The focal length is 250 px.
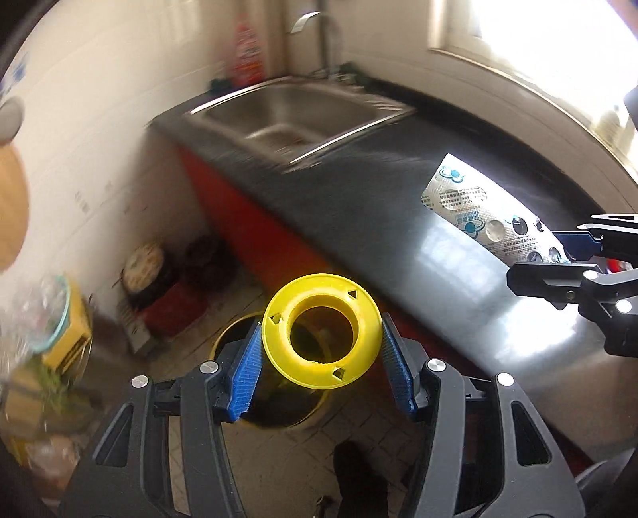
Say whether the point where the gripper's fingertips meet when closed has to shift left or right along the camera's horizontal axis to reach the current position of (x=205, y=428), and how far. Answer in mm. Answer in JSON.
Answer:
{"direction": "left", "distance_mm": 29}

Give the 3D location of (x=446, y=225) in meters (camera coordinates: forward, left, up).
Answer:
(0.271, -0.156, 0.042)

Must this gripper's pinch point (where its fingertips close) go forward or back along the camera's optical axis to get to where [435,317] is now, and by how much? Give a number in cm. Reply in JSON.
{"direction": "forward", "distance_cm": 7.8}

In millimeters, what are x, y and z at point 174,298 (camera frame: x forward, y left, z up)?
(836, 576, -154)

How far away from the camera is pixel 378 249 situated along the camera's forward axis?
25.3 centimetres

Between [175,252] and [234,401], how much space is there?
1.17 m

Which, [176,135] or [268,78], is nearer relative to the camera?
[176,135]

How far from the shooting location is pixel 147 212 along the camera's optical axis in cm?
80.5

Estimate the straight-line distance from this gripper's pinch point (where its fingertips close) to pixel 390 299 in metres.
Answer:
0.11

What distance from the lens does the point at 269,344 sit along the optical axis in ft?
0.34

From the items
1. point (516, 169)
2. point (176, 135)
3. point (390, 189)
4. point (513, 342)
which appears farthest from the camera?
point (176, 135)

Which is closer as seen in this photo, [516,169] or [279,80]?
[516,169]

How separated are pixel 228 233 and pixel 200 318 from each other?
1.544ft

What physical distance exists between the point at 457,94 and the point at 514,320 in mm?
540

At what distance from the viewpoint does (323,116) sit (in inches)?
24.62

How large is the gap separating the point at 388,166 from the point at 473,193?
25.4cm

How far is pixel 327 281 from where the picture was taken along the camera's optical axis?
0.398 feet

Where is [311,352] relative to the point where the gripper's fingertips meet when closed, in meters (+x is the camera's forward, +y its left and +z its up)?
(0.381, 0.020, -0.171)

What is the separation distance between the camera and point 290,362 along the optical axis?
0.322 ft

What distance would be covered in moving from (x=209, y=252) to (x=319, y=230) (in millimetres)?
855

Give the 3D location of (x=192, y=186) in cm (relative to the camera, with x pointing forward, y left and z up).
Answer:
(89.1, 53.4, 30.6)

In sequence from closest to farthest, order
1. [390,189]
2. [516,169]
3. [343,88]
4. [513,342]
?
[513,342], [390,189], [516,169], [343,88]

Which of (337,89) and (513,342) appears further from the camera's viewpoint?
(337,89)

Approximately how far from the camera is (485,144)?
1.353ft

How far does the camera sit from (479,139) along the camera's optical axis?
425 mm

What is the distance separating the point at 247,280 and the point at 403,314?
3.314 ft

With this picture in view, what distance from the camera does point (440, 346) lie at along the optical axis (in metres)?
0.20
